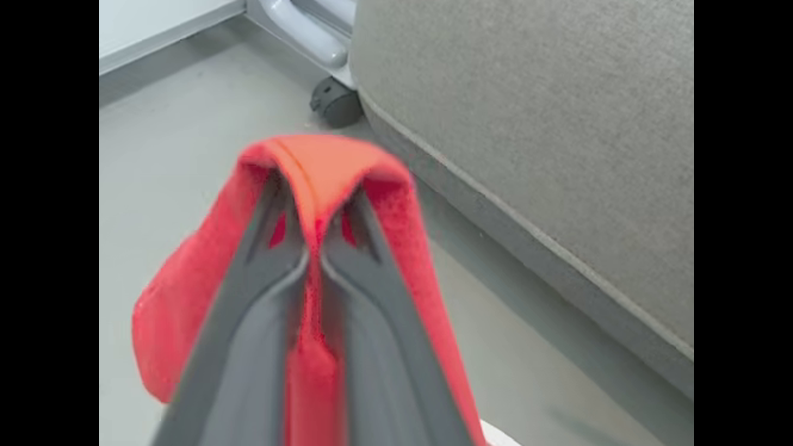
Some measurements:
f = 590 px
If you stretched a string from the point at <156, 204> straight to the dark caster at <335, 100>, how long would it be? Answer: Approximately 0.219 m.
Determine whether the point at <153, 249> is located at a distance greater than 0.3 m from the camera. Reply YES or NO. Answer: YES.
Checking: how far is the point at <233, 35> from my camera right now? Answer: Approximately 0.724 m.
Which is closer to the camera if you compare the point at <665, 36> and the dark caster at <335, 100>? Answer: The point at <665, 36>.
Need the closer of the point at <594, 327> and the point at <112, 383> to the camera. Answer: The point at <112, 383>.
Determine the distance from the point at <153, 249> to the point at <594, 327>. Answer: Approximately 0.400 m.
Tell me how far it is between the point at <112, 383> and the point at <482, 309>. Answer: Approximately 0.317 m.
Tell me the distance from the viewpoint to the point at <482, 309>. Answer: Approximately 0.550 m.
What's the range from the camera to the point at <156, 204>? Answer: Approximately 0.553 m.
